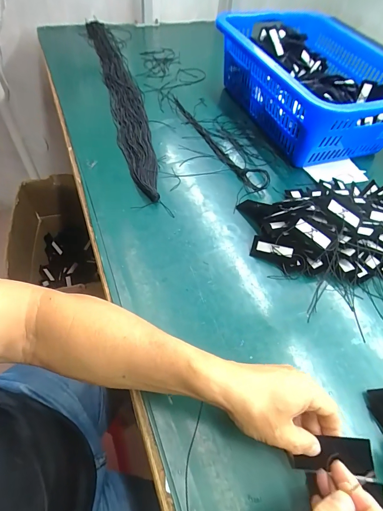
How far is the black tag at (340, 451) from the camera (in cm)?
29.5
